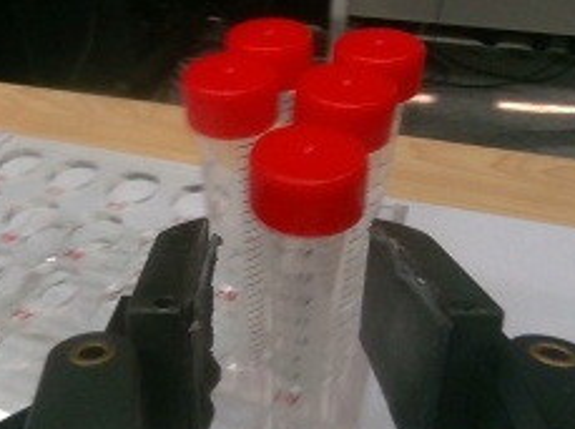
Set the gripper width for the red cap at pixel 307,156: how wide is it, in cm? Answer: around 2 cm
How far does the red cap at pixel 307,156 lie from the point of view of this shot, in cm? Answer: around 9 cm
